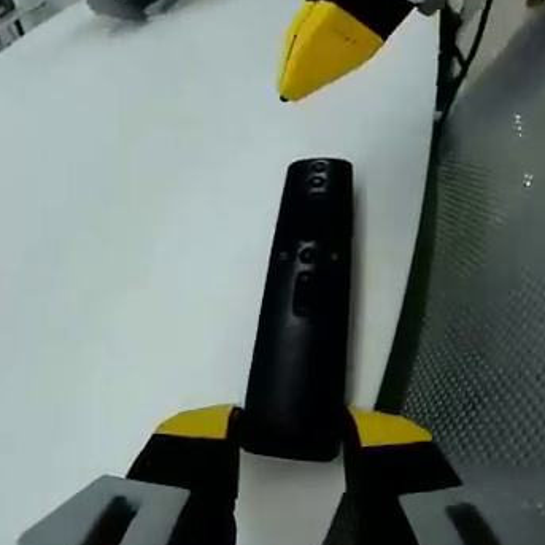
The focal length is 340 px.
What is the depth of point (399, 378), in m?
0.133
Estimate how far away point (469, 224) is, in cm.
15.7
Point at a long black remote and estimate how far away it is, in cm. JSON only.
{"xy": [296, 399], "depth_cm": 10.6}
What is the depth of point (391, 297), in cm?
15.3
